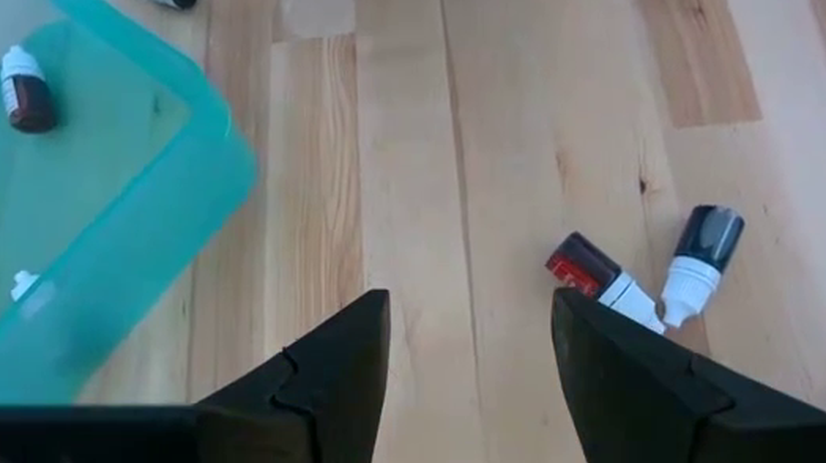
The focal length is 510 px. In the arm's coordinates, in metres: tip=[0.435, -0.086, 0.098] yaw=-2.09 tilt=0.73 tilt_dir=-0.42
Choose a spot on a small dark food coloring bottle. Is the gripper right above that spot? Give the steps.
Small dark food coloring bottle: pixel (587, 270)
Going straight down, the gripper lands at: (477, 366)
Error right in the picture ≈ 0.043 m
Error up in the picture ≈ 0.032 m
Picture right, in the arm's axes = (cos(yaw), sin(yaw)) = (cos(-2.09), sin(-2.09)) = (-0.496, -0.868)
Picture up, in the arm's axes = (-sin(yaw), cos(yaw)) = (0.868, -0.496)
Move = error right × picture right + error up × picture up = 0.043 × (-0.496, -0.868) + 0.032 × (0.868, -0.496) = (0.006, -0.053) m
Target = tip + move = (0.435, -0.086) + (0.006, -0.053) = (0.441, -0.139) m
Length of the move = √(0.006² + (-0.053)²) = 0.053 m
Lined up (within 0.02 m)? 0.053 ≥ 0.02, so no
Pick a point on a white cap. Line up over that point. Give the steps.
White cap: pixel (692, 284)
Going straight down, the gripper lands at: (477, 366)
Error right in the picture ≈ 0.080 m
Error up in the picture ≈ 0.026 m
Picture right, in the arm's axes = (cos(yaw), sin(yaw)) = (cos(-2.09), sin(-2.09)) = (-0.496, -0.868)
Picture up, in the arm's axes = (-sin(yaw), cos(yaw)) = (0.868, -0.496)
Move = error right × picture right + error up × picture up = 0.080 × (-0.496, -0.868) + 0.026 × (0.868, -0.496) = (-0.017, -0.082) m
Target = tip + move = (0.435, -0.086) + (-0.017, -0.082) = (0.418, -0.168) m
Length of the move = √((-0.017)² + (-0.082)²) = 0.084 m
Lined up before moving (within 0.02 m)? 0.084 ≥ 0.02, so no
